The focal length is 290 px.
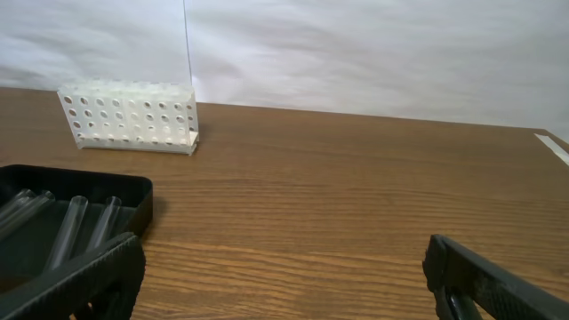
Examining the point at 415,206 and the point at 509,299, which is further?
the point at 415,206

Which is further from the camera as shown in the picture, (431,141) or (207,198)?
(431,141)

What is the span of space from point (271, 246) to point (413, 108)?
46.7 cm

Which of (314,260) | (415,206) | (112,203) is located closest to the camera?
(314,260)

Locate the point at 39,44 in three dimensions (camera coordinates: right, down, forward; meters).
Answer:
(-0.492, -0.241, 0.585)

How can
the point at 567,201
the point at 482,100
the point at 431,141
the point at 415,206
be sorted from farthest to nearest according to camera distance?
the point at 482,100 > the point at 431,141 > the point at 567,201 > the point at 415,206

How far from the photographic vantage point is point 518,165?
0.49 metres

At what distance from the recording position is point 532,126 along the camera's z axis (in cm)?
62.3

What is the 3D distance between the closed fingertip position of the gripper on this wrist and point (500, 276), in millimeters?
60

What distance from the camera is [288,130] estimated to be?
21.38 inches

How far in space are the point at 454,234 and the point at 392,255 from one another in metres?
0.09

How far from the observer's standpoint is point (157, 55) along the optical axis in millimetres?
585

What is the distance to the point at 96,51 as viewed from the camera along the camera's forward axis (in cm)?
58.7

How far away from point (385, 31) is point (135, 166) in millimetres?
488

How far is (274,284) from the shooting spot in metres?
0.27

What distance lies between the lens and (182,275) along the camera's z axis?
0.28m

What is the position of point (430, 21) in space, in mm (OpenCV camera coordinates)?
(267, -256, 523)

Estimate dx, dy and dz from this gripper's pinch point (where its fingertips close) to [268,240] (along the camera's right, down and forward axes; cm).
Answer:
(-1.7, 5.4, 21.9)

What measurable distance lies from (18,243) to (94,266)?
1.023 feet

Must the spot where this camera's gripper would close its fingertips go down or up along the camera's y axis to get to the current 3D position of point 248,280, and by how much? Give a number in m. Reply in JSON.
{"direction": "down", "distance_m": 0.081}

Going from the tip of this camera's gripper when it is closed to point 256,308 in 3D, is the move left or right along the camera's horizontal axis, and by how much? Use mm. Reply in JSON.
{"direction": "left", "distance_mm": 24}

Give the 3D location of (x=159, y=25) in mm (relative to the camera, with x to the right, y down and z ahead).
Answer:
(-237, -264, 555)

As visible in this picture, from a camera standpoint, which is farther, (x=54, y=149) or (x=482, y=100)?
(x=482, y=100)

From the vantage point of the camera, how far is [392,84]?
589mm

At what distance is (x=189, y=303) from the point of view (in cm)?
25.4

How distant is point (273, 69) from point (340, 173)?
27.6 cm

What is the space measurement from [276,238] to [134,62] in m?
0.50
